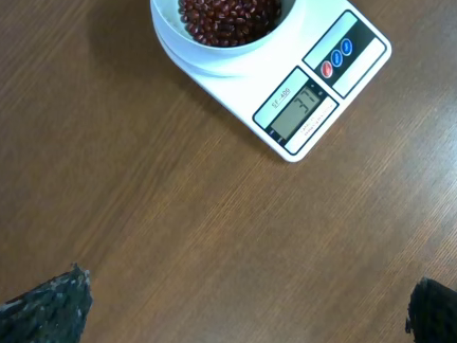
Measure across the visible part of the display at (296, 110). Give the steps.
True size ~ 5.1 cm
Opposite edges: (278, 132), (313, 92)
Size in pixels = sqrt((313 - 278)**2 + (132 - 92)**2) = 53 px
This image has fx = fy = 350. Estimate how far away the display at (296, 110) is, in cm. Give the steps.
Depth = focal length * true size / size in pixels = 350 * 5.1 / 53 = 33.7 cm
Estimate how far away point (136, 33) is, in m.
0.353
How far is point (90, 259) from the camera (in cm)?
34.3
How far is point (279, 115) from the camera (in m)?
0.327
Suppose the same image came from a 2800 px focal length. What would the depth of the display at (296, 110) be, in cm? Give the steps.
Depth = focal length * true size / size in pixels = 2800 * 5.1 / 53 = 269.4 cm
